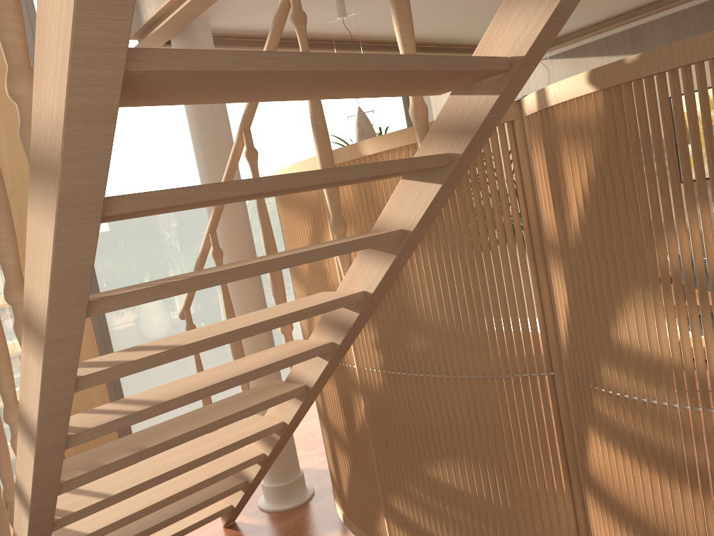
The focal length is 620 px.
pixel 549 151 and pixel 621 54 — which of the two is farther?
pixel 621 54

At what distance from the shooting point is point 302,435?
4170 mm

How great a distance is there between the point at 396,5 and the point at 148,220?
11.4 ft

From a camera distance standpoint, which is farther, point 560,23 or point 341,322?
point 341,322

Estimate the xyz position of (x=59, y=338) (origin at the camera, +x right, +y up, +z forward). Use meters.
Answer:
(-0.55, -0.13, 1.15)

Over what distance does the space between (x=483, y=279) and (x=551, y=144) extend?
45 centimetres

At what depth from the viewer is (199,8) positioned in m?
2.67

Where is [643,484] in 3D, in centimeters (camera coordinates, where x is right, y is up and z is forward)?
(70, -53, 152)

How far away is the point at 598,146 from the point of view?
4.73ft

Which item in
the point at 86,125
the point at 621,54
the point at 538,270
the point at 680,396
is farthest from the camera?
the point at 621,54

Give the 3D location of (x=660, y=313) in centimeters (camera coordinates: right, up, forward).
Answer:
(68, -10, 139)

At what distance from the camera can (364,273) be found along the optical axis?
1.86m

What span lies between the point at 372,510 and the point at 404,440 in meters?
0.44

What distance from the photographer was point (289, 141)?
543 centimetres

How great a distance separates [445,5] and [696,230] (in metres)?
2.67

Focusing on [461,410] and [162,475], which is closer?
[461,410]

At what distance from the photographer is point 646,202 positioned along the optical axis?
4.49 ft

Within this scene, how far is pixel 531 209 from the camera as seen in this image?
1730 mm

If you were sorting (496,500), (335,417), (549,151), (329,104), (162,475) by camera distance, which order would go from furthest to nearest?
1. (329,104)
2. (335,417)
3. (162,475)
4. (496,500)
5. (549,151)

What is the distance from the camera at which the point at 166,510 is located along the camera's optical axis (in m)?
2.61

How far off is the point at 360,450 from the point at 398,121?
178 inches

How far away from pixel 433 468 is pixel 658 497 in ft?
2.47

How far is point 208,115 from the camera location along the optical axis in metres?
3.00
